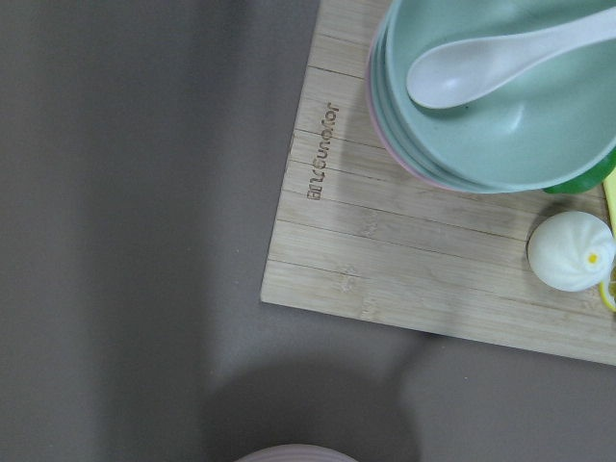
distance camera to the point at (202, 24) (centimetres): 32.2
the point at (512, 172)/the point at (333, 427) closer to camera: point at (512, 172)
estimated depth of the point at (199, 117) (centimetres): 33.1
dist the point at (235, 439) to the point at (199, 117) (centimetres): 25.8
